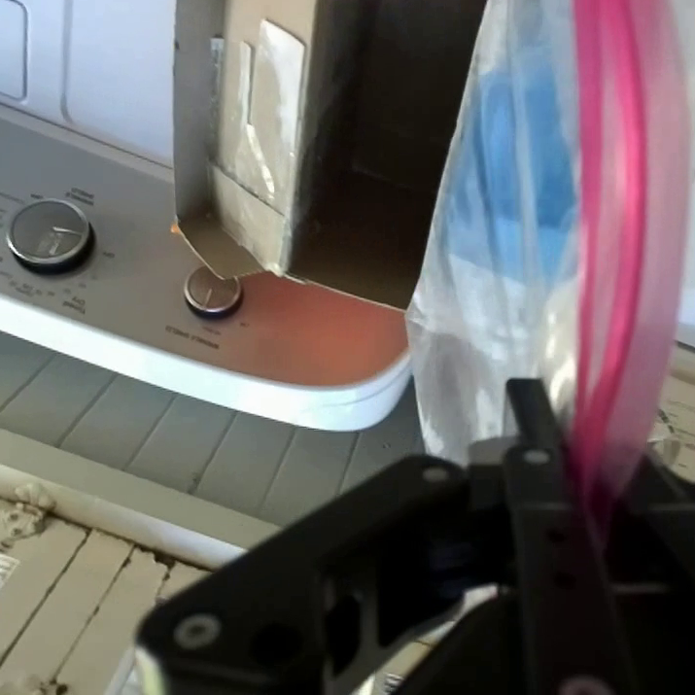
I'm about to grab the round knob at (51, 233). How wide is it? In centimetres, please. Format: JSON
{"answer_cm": 7.2}
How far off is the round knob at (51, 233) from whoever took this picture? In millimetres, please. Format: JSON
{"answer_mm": 628}
